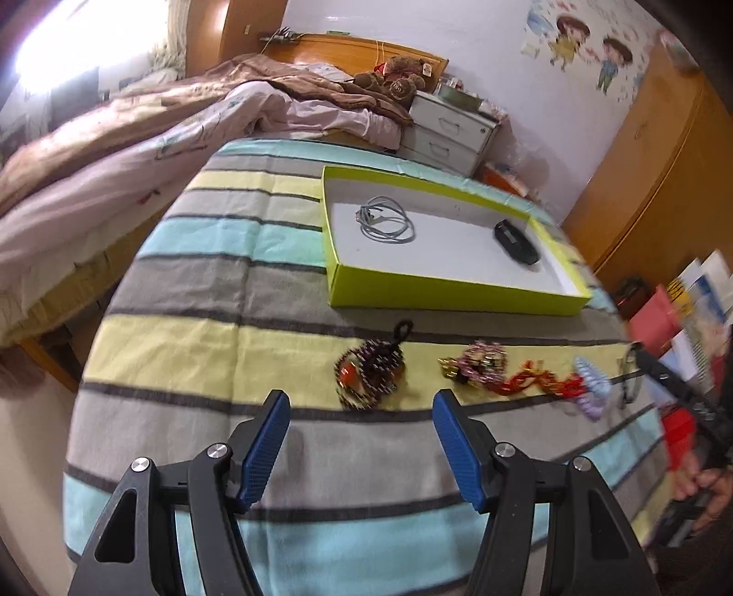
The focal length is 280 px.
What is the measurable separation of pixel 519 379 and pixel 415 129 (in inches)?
52.02

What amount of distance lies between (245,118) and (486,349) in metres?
0.692

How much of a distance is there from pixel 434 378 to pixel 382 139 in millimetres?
1193

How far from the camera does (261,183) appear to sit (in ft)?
0.812

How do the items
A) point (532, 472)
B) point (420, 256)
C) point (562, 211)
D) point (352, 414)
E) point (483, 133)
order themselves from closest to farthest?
point (532, 472), point (352, 414), point (420, 256), point (483, 133), point (562, 211)

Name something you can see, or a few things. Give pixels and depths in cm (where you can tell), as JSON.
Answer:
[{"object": "shallow rectangular cardboard tray", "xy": [440, 292], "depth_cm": 18.0}, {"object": "black rubbery wristband", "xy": [631, 376]}, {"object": "pale lilac spiral hair tie", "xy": [594, 384]}, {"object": "brown teddy bear", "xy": [398, 80], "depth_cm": 92.5}, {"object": "striped cloth", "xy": [219, 284], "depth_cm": 16.0}, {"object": "coiled dark beaded bracelet", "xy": [371, 372]}]

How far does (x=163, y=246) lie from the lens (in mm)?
167

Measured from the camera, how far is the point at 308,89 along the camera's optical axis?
0.743 meters

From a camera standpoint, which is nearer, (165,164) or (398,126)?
(165,164)

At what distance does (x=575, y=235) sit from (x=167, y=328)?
61.20 inches

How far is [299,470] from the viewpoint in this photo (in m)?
0.116

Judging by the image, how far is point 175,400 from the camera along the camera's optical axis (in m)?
0.112

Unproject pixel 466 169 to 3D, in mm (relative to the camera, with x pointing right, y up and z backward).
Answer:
(483, 708, -1120)

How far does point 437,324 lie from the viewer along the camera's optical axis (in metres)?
0.192

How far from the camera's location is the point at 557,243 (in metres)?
0.373

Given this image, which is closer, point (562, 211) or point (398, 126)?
point (398, 126)

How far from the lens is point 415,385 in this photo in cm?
15.9

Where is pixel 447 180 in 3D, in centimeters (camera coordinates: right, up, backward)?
(12.6, 21.1, -37.2)
